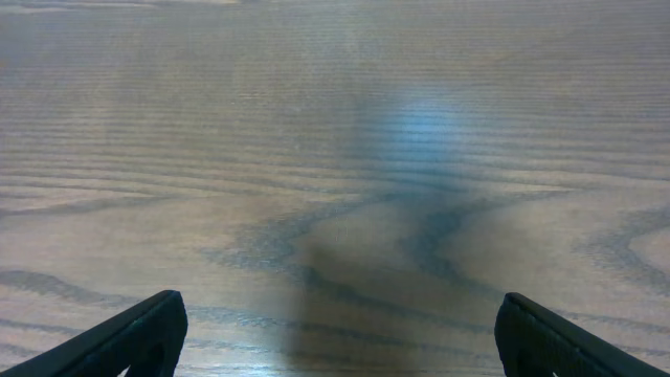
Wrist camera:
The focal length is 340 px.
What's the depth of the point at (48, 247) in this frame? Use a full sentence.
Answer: Looking through the camera, the point at (48, 247) is about 21.5 centimetres away.
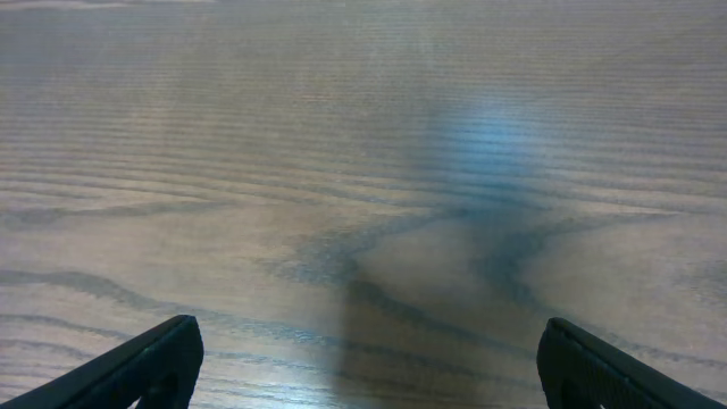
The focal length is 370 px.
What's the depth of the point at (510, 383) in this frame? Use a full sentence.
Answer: Looking through the camera, the point at (510, 383) is about 17.6 centimetres away.
